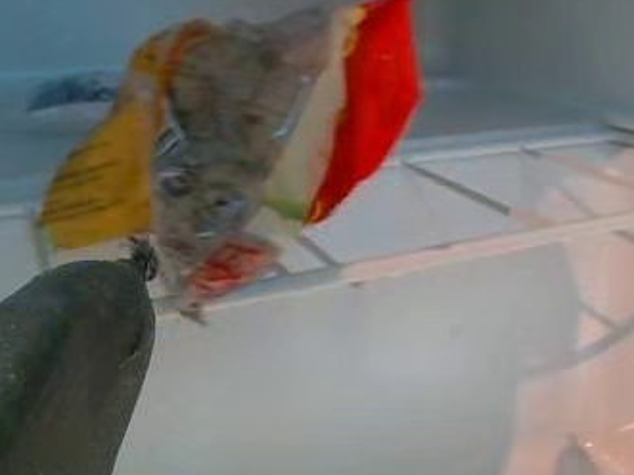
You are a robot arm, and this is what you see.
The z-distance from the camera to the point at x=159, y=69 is 0.208 metres.
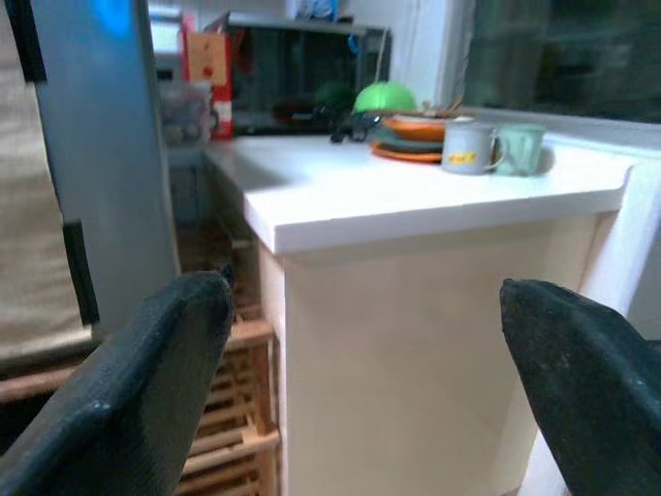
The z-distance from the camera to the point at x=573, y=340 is 0.072 metres.
